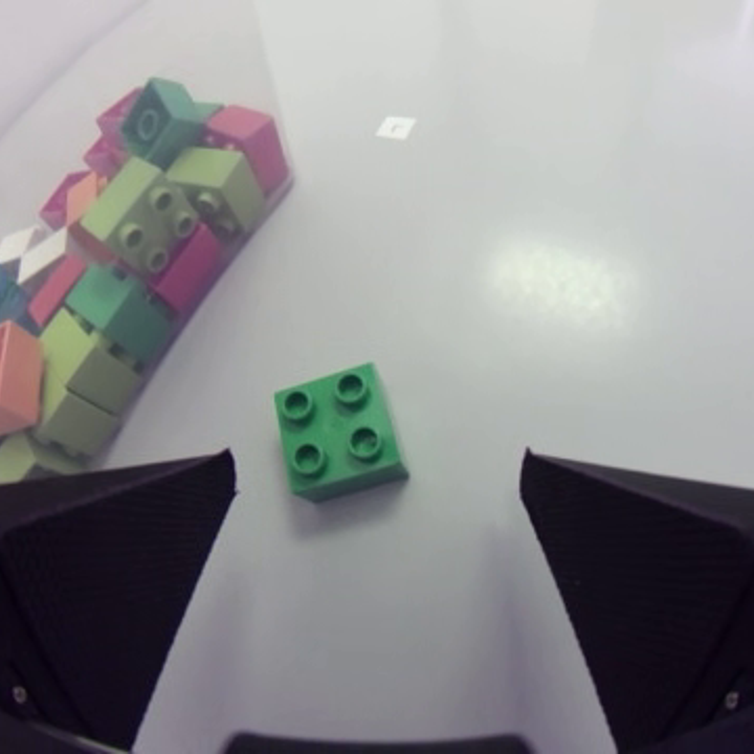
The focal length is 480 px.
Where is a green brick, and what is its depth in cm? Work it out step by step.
Position in the image: (338, 432)
Opposite edges: (284, 452), (390, 419)
Size in pixels = √((390 - 284)² + (452 - 419)²) = 111 px
Physical size ≈ 3.1 cm
Distance from the camera = focal length × physical size / size in pixels = 480 × 3.1 / 111 = 13.4 cm
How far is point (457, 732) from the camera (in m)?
0.100
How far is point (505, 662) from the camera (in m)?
0.108
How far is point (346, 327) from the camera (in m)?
0.165
